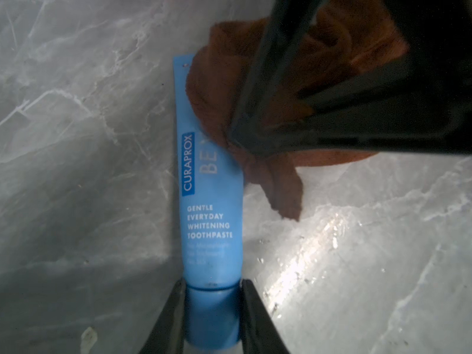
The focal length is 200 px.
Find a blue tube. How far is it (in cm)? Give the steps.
Pixel: (210, 173)
Edge pixels: (179, 203), (242, 200)
Apparent size = sqrt((242 - 179)^2 + (203 - 200)^2) = 63 px
True size ≈ 3.2 cm
Distance from the camera = focal length * true size / apparent size = 200 * 3.2 / 63 = 10.2 cm
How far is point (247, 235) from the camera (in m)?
0.114
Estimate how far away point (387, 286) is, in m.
0.111
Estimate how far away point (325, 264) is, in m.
0.112
